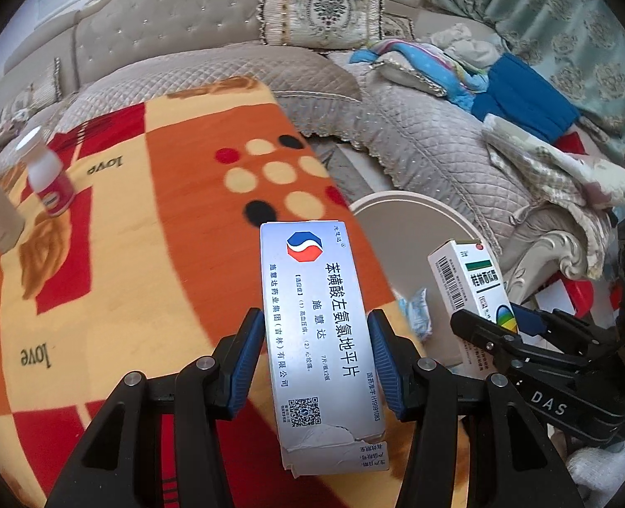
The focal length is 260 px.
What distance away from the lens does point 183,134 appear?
0.913 feet

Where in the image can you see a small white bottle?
(46, 178)

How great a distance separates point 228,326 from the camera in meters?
0.164

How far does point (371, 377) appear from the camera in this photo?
0.323ft

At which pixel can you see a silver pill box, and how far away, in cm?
(319, 336), 10.5 cm

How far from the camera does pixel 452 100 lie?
748 millimetres

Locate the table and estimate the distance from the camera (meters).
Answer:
(153, 232), 0.195 meters

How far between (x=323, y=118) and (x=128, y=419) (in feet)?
3.784

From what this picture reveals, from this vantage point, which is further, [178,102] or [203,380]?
[178,102]

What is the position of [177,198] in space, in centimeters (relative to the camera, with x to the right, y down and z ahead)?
(-13.1, -5.4, 21.9)

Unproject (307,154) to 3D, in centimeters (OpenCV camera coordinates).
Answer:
(-0.6, -11.5, 27.9)

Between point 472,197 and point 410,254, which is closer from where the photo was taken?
point 410,254

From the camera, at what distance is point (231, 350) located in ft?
0.288

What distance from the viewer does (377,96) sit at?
0.895 m

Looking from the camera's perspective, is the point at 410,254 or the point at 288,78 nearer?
the point at 410,254

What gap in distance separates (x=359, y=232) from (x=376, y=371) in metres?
0.146

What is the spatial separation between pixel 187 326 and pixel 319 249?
4.35 inches

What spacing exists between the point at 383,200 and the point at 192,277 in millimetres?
293

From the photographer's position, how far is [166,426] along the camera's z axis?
4.64 inches

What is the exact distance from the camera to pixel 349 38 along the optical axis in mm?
1013
